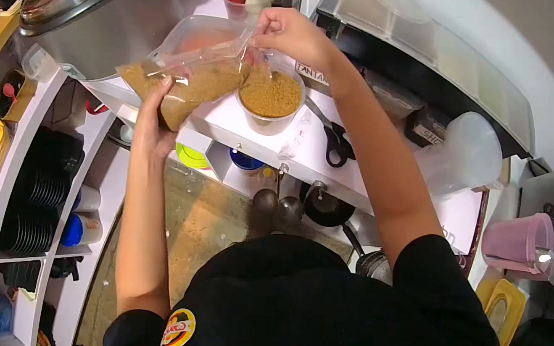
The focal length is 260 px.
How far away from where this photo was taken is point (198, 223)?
1.275 metres

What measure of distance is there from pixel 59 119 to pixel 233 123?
2.713 feet

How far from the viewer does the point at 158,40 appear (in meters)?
0.483

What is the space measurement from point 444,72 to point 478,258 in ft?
1.378

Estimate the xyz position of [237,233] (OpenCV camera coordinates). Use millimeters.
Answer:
(-201, 308, 1295)

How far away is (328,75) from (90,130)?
0.995m

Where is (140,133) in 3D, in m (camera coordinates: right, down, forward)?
(-0.184, -0.057, 0.314)

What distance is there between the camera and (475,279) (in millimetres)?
432

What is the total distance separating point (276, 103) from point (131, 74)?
226mm

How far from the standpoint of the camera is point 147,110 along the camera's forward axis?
305mm

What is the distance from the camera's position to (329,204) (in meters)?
1.306

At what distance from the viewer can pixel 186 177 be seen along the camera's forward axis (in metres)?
1.318

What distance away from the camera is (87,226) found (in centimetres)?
97.5

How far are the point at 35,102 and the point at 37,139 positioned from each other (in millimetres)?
130

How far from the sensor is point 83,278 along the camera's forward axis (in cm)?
100.7

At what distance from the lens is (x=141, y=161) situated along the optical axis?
0.322 m

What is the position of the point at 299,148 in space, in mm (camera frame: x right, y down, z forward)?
(44, -47, 492)
